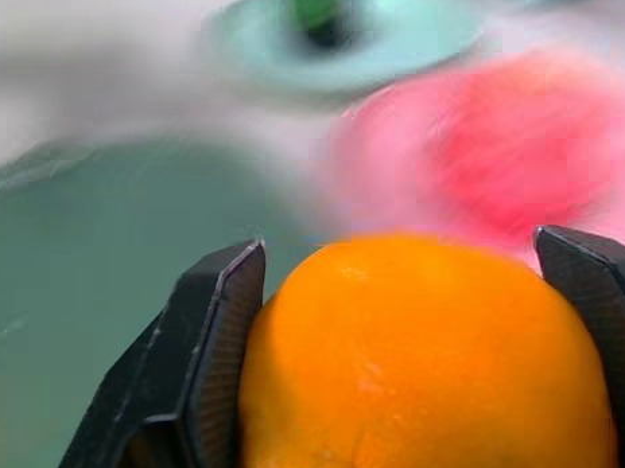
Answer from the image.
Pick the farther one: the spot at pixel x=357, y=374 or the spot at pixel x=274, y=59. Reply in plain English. The spot at pixel x=274, y=59 lies farther out.
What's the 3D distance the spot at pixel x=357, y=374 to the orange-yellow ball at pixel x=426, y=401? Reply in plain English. Around 0.009 m.
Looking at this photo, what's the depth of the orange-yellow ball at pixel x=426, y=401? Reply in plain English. About 0.063 m from the camera.
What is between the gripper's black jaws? A rounded orange object
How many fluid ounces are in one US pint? One US pint contains 16 US fluid ounces.
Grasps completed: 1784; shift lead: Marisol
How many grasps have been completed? A total of 1784 grasps have been completed.
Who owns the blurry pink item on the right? The photo can't tell
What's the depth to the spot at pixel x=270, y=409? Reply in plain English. I'd estimate 0.069 m.
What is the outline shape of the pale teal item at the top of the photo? Rounded, like a disc
